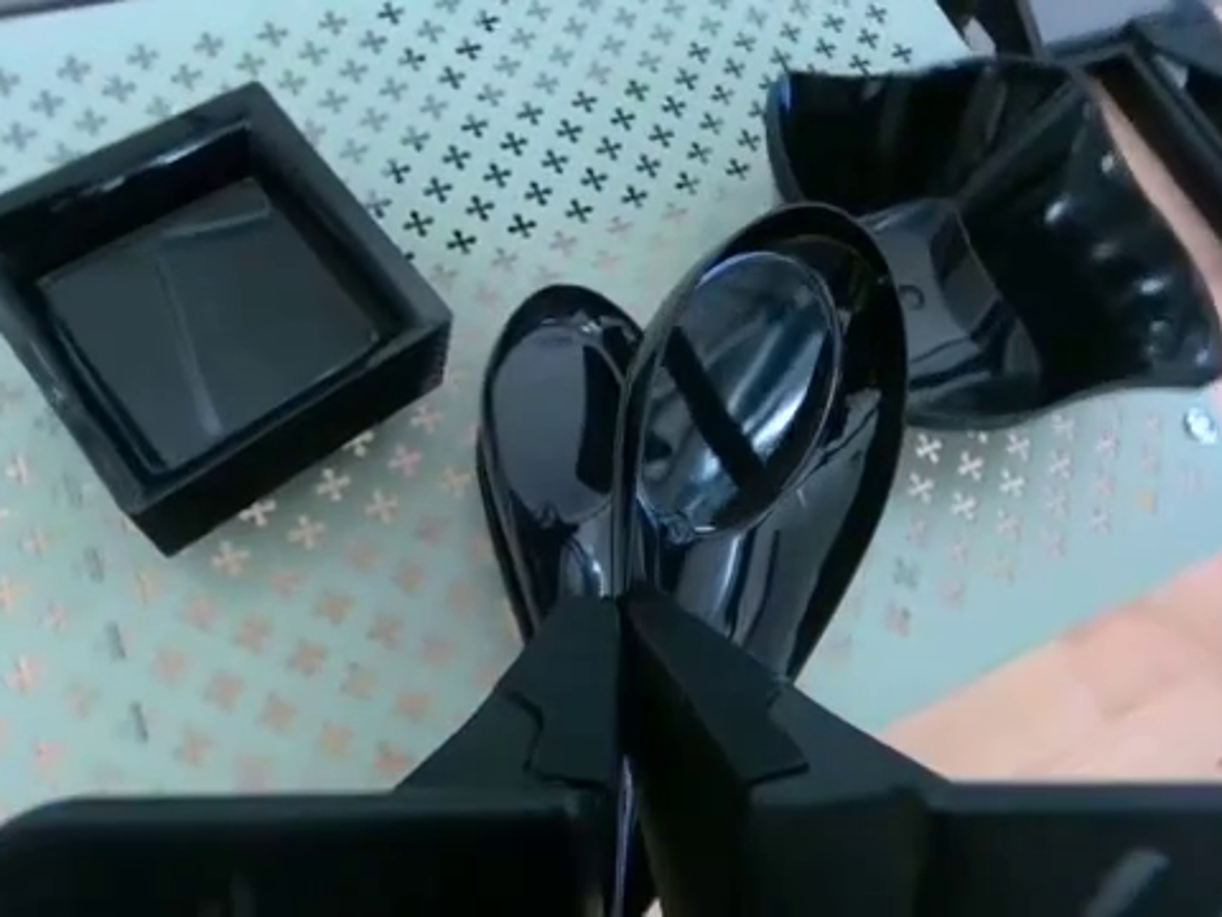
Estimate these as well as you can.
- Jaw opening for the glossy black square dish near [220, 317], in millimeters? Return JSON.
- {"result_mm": 63}
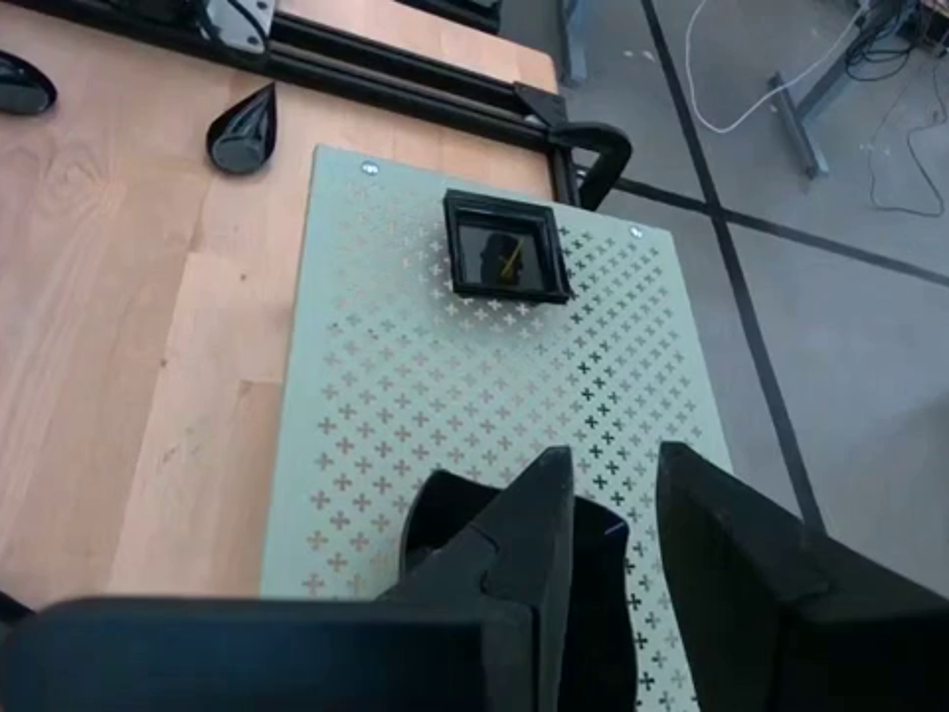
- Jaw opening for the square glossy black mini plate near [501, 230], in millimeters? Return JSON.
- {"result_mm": 61}
